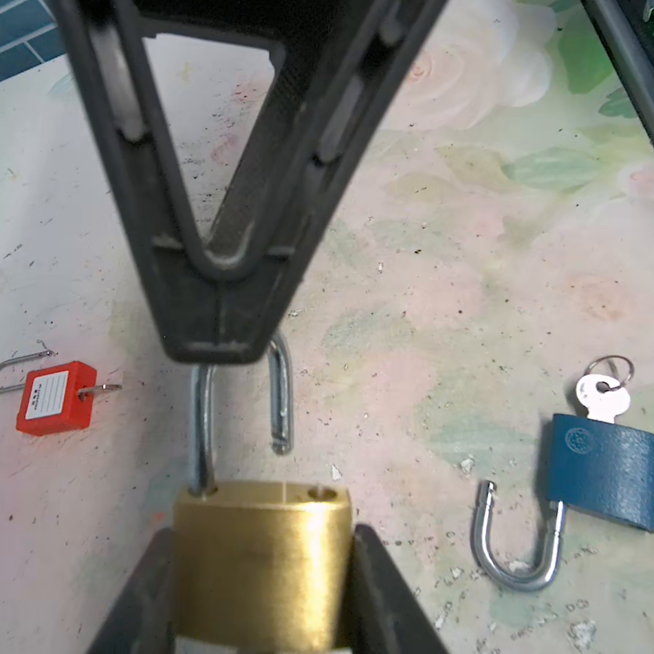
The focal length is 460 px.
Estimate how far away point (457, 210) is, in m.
0.278
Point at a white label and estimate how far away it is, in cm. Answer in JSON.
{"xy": [51, 386], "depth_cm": 31.1}
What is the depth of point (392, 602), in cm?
7.1
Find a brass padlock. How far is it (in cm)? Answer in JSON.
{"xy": [262, 538], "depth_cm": 8.7}
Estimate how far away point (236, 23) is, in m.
0.104
